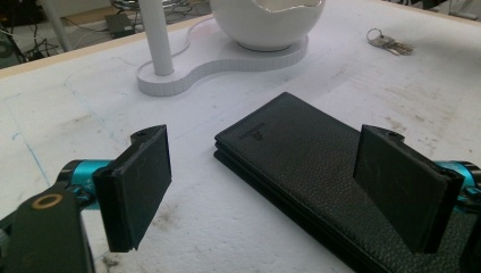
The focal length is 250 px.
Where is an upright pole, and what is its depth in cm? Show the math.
Pixel: (154, 34)
Edge pixels: (148, 38), (167, 35)
Span in pixels = √((167 − 148)² + (38 − 35)²) = 19 px
True span ≈ 1.8 cm
Depth = focal length × true span / span in pixels = 250 × 1.8 / 19 = 23.7 cm
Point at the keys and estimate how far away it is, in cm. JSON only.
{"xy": [389, 43], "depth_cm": 36.6}
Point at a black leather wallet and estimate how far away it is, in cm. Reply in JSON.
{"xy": [295, 154], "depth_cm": 17.8}
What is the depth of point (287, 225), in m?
0.155
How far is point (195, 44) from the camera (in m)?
0.321
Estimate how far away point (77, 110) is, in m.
0.232
